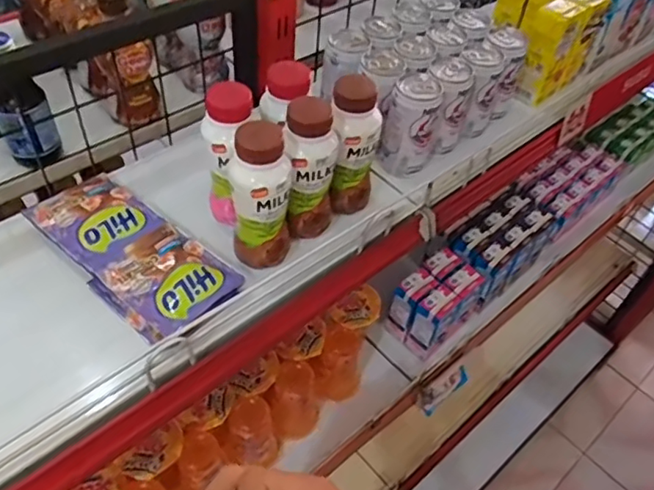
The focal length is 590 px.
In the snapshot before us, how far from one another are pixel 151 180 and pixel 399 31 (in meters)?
0.322

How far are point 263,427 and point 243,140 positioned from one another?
0.371 meters

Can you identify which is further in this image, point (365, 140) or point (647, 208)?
point (647, 208)

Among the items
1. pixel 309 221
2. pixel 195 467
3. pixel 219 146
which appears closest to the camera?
pixel 219 146

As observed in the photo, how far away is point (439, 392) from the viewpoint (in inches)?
34.88

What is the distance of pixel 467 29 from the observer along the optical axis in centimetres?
68.2

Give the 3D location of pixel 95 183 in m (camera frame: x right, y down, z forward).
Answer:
(-0.235, -0.063, 0.597)

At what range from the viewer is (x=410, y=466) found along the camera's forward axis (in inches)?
42.58

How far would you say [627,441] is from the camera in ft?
5.249

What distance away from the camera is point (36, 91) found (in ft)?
1.927

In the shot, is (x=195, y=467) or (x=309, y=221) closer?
(x=309, y=221)

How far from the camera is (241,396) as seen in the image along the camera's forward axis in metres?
0.677

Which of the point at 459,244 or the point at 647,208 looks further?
the point at 647,208

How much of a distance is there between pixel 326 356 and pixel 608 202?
2.012ft

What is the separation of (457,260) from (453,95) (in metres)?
0.289

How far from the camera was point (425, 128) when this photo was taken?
0.611m

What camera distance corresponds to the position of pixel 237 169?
1.582 feet

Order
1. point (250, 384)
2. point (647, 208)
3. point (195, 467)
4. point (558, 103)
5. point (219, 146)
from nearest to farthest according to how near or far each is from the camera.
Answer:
point (219, 146), point (195, 467), point (250, 384), point (558, 103), point (647, 208)

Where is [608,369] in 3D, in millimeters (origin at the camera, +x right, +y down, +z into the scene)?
(806, 357, 1688)

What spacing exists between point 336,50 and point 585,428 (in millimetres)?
1395

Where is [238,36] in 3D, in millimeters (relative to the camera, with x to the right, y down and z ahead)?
(-101, -239, 675)

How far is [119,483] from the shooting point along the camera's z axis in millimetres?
602

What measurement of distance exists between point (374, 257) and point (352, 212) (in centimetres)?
6.2
